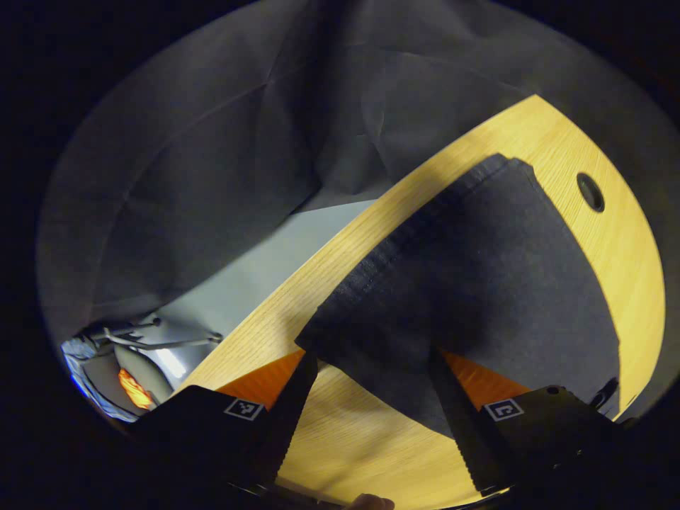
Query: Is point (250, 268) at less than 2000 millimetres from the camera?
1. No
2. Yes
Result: 2
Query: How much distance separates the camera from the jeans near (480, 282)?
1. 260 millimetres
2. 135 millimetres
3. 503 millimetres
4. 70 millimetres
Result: 2
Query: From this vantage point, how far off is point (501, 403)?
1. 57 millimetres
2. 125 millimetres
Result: 1
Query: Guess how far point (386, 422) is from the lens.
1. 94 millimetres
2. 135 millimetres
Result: 2
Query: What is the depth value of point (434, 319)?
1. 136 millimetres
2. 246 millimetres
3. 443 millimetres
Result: 1
